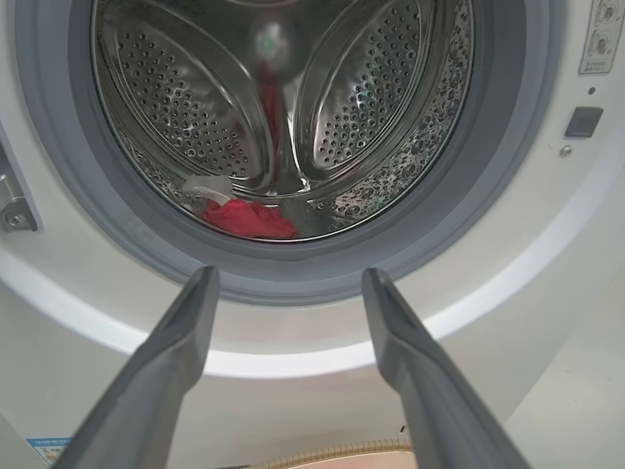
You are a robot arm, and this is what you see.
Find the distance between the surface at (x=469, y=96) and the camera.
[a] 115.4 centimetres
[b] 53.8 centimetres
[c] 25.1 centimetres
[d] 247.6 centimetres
[c] 25.1 centimetres
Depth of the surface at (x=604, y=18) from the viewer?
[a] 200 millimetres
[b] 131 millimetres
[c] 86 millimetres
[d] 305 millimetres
[a] 200 millimetres
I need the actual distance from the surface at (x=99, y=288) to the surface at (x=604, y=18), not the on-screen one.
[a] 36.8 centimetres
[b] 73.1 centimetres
[a] 36.8 centimetres
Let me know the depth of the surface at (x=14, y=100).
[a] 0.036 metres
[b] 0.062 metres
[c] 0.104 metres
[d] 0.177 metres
[d] 0.177 metres
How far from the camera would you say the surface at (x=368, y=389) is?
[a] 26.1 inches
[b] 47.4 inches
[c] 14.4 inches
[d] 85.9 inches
[c] 14.4 inches
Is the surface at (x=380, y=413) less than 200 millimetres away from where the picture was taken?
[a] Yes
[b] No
[b] No
